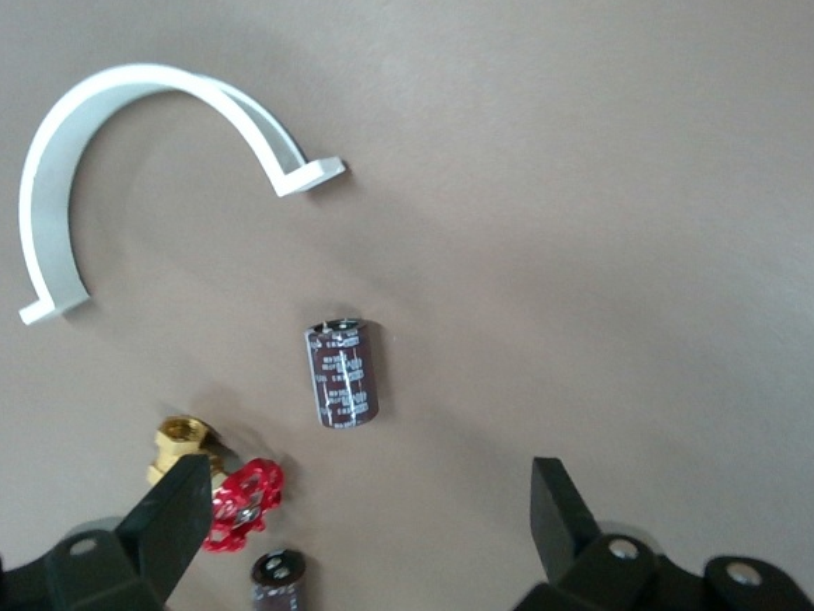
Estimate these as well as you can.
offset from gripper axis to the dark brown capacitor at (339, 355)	Left by 2.0 cm; up by 2.0 cm
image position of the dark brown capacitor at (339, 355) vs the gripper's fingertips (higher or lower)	Higher
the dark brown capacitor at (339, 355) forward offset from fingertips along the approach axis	8.8 cm
